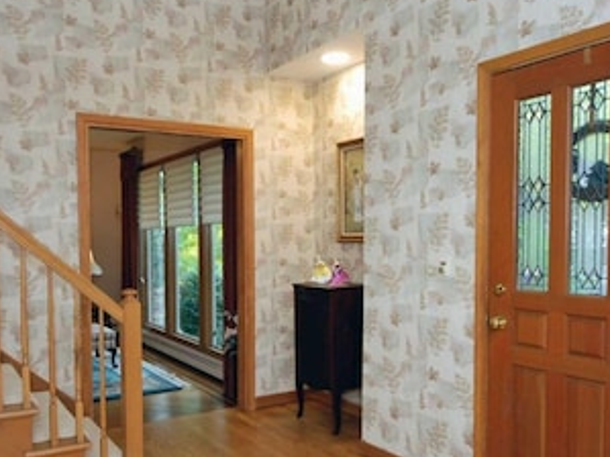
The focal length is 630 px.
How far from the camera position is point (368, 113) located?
144 inches

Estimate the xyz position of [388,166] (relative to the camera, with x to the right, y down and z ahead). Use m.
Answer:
(0.45, -0.33, 3.51)

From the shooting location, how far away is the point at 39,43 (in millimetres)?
3761

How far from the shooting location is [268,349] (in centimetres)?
469

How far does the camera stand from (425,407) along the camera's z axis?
3.23 meters

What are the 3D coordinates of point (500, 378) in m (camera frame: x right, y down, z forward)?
(0.88, 0.68, 2.86)

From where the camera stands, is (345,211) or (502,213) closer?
(502,213)

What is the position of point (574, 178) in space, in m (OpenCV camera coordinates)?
(1.06, -0.19, 2.62)

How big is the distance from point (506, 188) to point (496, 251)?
28 centimetres

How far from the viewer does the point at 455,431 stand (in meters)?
3.06

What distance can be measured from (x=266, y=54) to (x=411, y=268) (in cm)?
213

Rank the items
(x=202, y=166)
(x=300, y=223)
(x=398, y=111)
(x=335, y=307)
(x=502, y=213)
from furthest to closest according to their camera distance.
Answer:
(x=202, y=166) > (x=300, y=223) > (x=335, y=307) > (x=398, y=111) > (x=502, y=213)

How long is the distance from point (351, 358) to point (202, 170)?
271cm

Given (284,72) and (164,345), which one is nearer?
(284,72)

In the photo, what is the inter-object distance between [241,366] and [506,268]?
2393mm

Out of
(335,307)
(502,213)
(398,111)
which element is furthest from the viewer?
(335,307)

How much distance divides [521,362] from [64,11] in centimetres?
326

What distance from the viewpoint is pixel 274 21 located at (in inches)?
180

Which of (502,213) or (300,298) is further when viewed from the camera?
(300,298)

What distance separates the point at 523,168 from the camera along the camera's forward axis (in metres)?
2.83

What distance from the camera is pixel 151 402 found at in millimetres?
4800

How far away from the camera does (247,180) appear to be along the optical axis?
181 inches

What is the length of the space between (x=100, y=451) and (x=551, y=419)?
6.62 ft
